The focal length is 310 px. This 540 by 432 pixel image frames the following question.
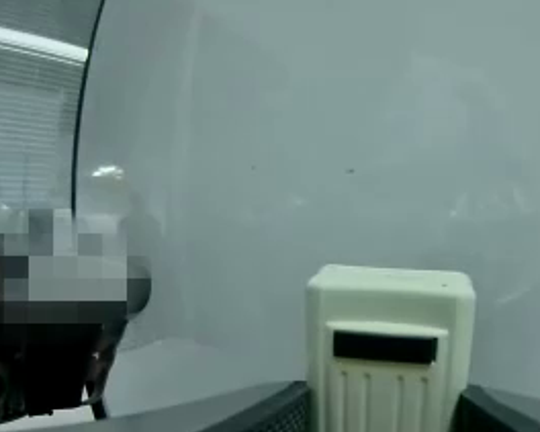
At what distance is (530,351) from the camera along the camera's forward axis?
105mm

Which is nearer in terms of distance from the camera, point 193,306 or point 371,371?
point 371,371

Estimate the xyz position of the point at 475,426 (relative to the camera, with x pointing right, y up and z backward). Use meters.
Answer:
(0.053, -0.061, -0.062)

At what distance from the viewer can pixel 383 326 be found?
86 mm

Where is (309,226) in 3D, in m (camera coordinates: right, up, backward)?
(0.025, -0.006, -0.198)

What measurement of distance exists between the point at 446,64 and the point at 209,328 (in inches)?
10.46

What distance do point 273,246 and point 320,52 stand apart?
136 mm

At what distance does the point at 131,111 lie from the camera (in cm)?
38.6

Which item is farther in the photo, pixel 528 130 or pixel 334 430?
pixel 528 130

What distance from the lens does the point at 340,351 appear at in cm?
9.0

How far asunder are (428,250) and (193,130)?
0.753 feet

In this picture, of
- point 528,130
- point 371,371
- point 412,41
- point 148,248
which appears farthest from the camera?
point 148,248

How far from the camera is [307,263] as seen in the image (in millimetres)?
199

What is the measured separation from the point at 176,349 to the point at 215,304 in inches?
3.59

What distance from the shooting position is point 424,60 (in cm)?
14.9

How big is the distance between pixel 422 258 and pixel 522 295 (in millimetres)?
56

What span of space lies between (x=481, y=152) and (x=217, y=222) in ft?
0.656

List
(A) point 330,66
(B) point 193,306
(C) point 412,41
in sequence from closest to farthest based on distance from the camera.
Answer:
(C) point 412,41 → (A) point 330,66 → (B) point 193,306

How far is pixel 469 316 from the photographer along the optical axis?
0.076 metres

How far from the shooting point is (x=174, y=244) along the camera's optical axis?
30.6cm

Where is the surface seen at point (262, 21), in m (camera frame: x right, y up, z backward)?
(-0.015, 0.155, -0.238)

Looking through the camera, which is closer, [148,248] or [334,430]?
[334,430]

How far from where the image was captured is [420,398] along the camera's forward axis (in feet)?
0.252
